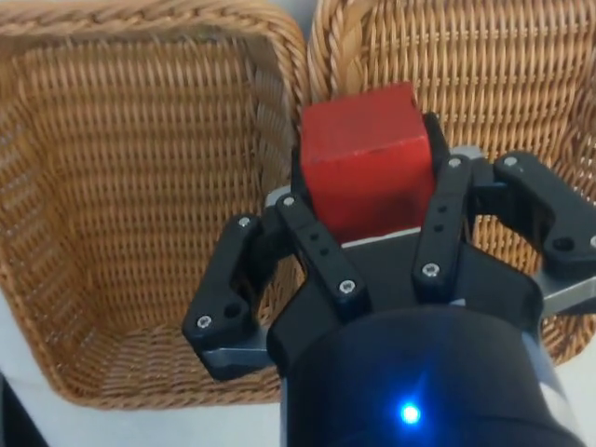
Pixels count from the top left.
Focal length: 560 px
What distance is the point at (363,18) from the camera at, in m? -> 0.309 m
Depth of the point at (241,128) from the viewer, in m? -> 0.349 m
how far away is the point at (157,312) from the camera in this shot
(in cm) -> 44.5 cm
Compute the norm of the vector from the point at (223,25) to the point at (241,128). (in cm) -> 9.6 cm
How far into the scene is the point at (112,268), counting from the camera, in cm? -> 41.7 cm
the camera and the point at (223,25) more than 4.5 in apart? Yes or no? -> yes
